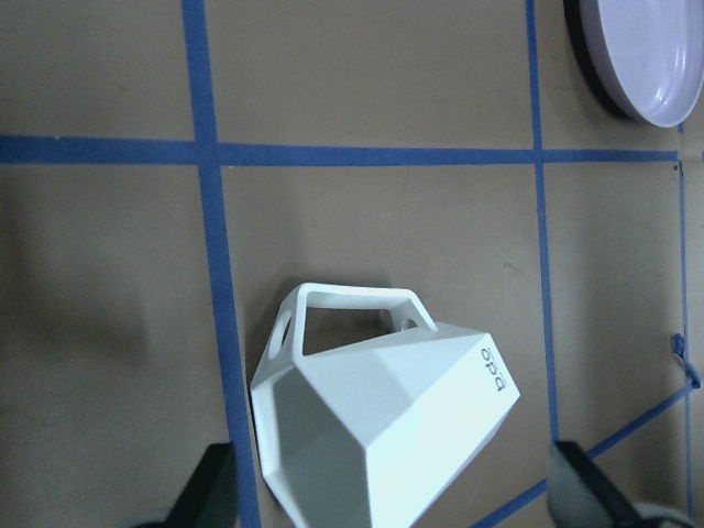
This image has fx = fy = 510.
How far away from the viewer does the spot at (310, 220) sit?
24.9 cm
